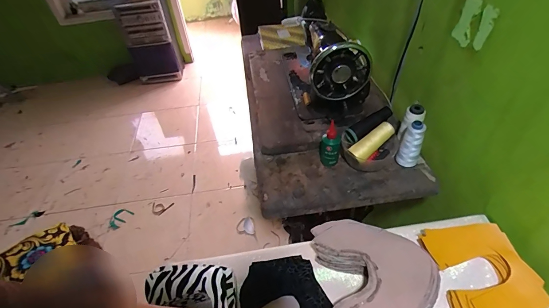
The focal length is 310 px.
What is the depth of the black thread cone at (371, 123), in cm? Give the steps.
Opposite edges: (345, 139), (390, 108)
True size: about 12.6 cm
Size in the image = sqrt((390 - 345)^2 + (139 - 108)^2) = 55 px
Depth = focal length * true size / size in the image = 310 * 12.6 / 55 = 71.0 cm
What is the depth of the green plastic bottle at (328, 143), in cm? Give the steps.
Opposite edges: (333, 119), (327, 167)
True size: about 10.7 cm
Size in the image = sqrt((333 - 327)^2 + (167 - 119)^2) = 48 px
Depth = focal length * true size / size in the image = 310 * 10.7 / 48 = 69.1 cm
